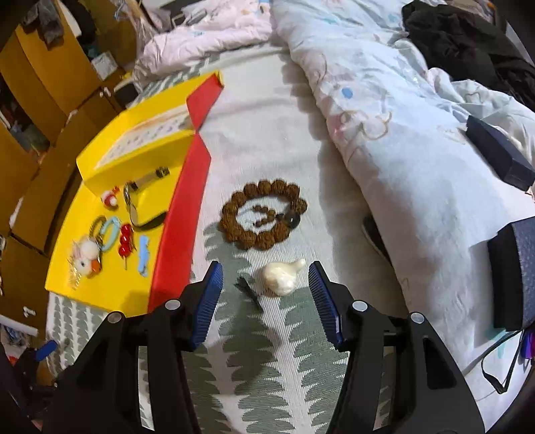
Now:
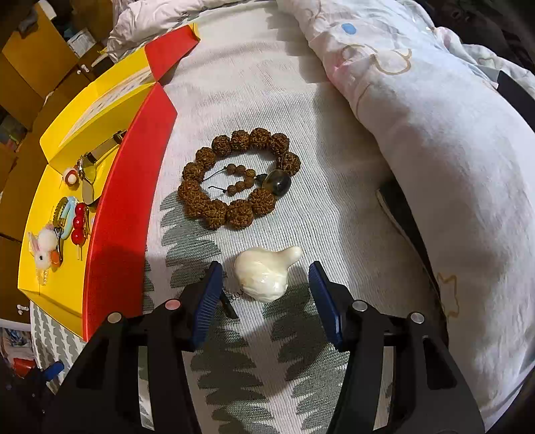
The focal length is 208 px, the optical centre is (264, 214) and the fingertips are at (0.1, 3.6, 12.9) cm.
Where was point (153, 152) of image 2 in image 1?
[197, 191]
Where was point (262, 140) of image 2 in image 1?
[280, 188]
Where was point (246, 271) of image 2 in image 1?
[269, 274]
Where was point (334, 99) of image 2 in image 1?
[333, 154]
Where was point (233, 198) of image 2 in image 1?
[260, 229]
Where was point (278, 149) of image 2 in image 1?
[291, 195]
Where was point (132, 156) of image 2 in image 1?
[184, 194]
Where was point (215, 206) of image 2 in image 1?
[249, 234]
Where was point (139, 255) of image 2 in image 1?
[187, 267]
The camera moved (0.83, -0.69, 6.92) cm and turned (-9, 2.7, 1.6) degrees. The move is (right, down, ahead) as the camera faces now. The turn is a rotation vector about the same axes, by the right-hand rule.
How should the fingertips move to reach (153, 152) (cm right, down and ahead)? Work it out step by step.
Match in image 1: (197, 191)
Lens distortion: too large to triangulate
Depth ~ 17.2 cm
Right of the camera ~ -10.6 cm
Down from the camera ~ -5.9 cm
From the fingertips = (right, down, depth) - fingertips = (-10.6, -5.9, 17.2) - (0.1, 3.6, 12.9) = (-10.7, -9.5, 4.3) cm
Between the fingers? no
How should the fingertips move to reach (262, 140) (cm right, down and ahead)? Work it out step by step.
Match in image 1: (280, 188)
Lens distortion: too large to triangulate
Depth ~ 16.2 cm
Right of the camera ~ -0.2 cm
Down from the camera ~ -6.1 cm
From the fingertips = (right, down, depth) - fingertips = (-0.2, -6.1, 16.2) - (0.1, 3.6, 12.9) = (-0.3, -9.7, 3.3) cm
Between the fingers? no
